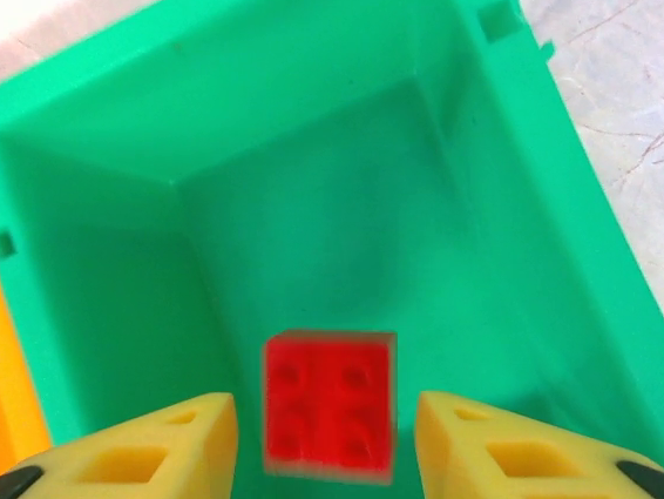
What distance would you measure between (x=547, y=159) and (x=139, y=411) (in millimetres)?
106

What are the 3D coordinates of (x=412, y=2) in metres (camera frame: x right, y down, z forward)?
(0.019, -0.058, 0.108)

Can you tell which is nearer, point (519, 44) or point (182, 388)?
point (519, 44)

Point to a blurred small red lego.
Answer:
(330, 406)

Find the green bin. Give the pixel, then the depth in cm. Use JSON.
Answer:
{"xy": [300, 193], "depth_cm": 16.6}

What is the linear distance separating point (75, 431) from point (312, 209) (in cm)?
9.9

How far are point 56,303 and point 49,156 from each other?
40 millimetres

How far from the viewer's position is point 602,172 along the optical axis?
0.151 metres

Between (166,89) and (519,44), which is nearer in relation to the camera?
(519,44)

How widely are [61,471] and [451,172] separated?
0.134 m

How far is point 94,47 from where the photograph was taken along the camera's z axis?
0.315 ft

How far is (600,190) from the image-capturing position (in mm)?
79

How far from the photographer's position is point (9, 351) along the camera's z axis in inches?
3.99

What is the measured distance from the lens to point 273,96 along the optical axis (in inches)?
5.24

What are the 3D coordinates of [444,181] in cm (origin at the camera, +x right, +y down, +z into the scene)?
(3.8, -2.3, 15.7)

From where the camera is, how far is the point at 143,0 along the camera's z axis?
0.180m

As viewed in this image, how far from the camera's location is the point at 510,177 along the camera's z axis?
96mm

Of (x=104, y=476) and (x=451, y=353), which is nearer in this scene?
(x=104, y=476)

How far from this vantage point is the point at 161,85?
107 millimetres
